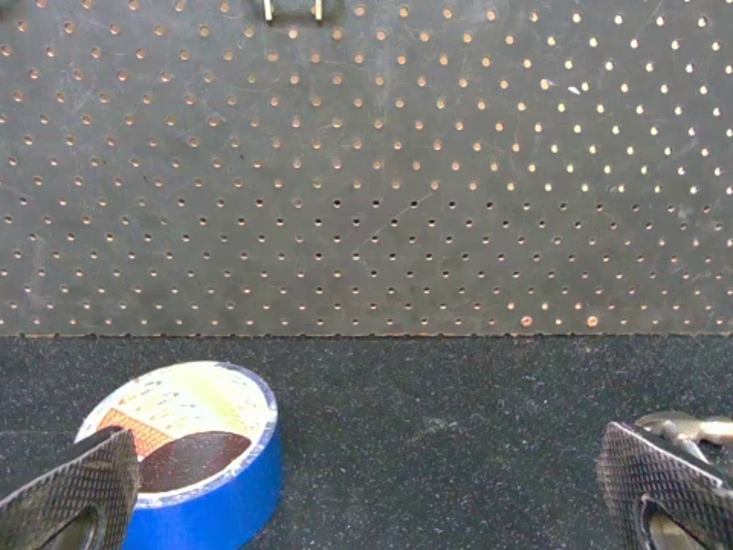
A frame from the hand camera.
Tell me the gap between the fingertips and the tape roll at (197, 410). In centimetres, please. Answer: Around 21.4 cm to the tape roll at (197, 410).
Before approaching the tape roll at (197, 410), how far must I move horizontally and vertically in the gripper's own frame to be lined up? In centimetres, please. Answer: Move the gripper 10.1 cm left and 12.6 cm down.
